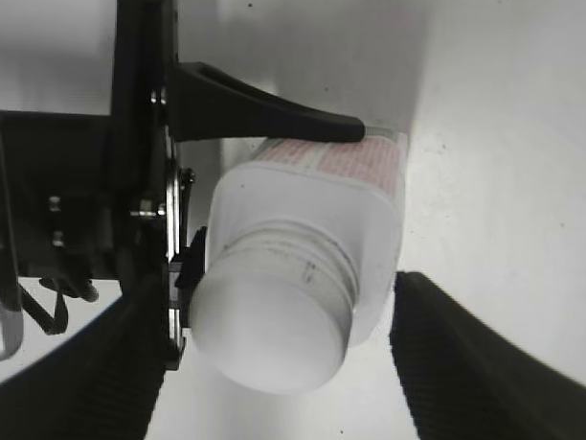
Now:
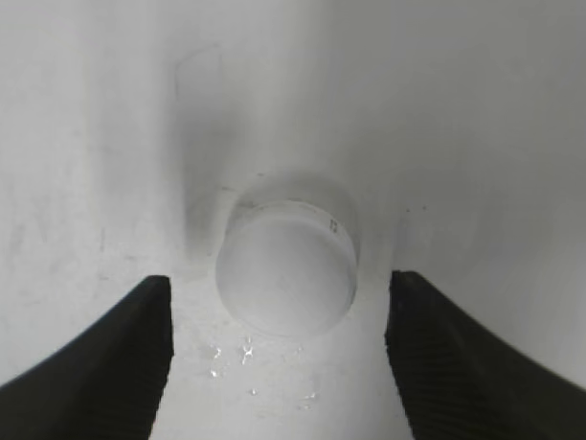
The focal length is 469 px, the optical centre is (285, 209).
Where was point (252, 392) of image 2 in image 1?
out of view
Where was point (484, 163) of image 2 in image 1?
out of view
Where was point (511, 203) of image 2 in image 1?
out of view
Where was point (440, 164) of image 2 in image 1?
out of view
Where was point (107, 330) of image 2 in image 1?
on the gripper
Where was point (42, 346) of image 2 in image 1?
out of view
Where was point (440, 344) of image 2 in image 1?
on the gripper
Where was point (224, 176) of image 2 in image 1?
out of view
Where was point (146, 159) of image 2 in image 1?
out of view
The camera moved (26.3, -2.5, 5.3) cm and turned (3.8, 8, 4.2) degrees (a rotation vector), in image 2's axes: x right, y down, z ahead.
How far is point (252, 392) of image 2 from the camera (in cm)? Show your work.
Same point in image 1: out of view, so can't triangulate
Depth ≈ 14.6 cm
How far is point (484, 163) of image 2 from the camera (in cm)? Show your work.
Same point in image 1: out of view, so can't triangulate
Depth ≈ 11.2 cm
